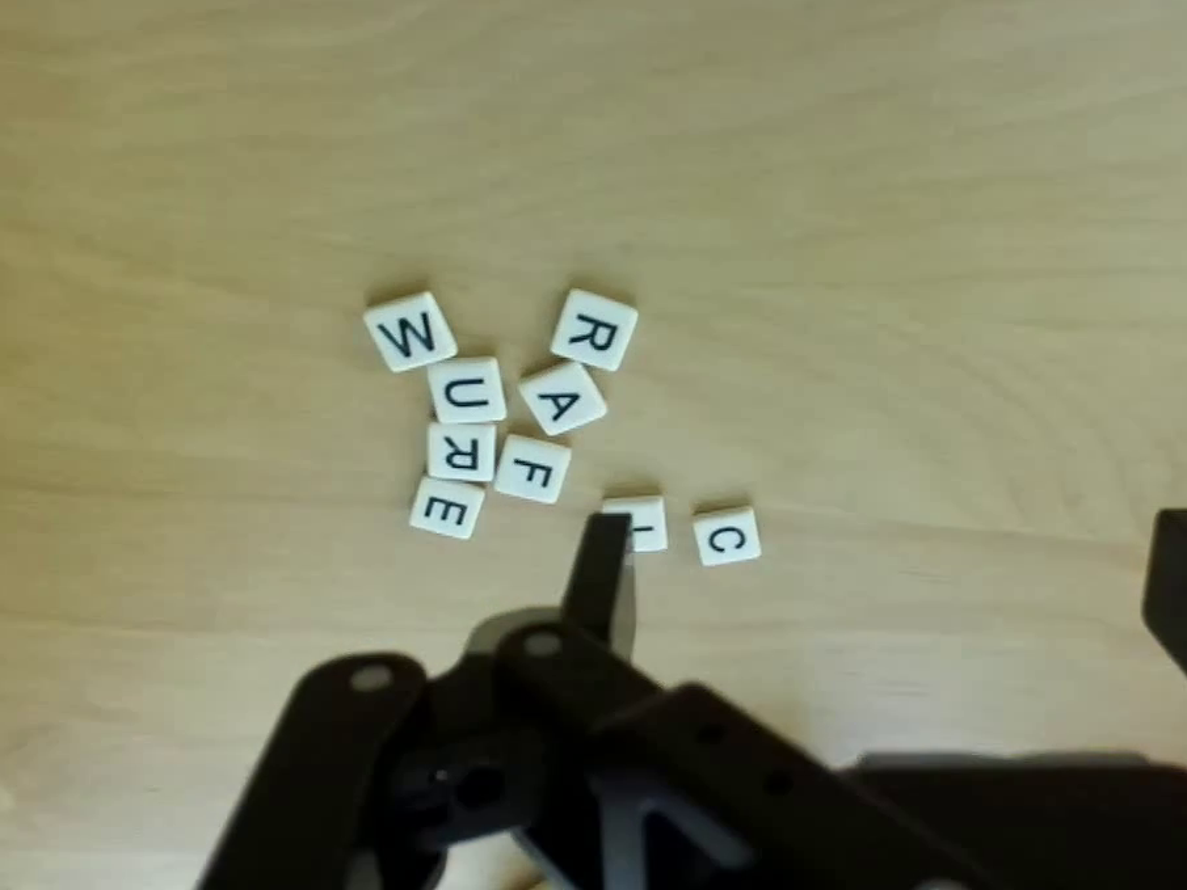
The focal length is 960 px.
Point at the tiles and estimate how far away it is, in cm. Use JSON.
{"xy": [531, 468], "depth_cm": 28.0}
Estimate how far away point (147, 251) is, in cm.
23.8
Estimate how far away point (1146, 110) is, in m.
0.236
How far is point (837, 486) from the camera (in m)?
0.294
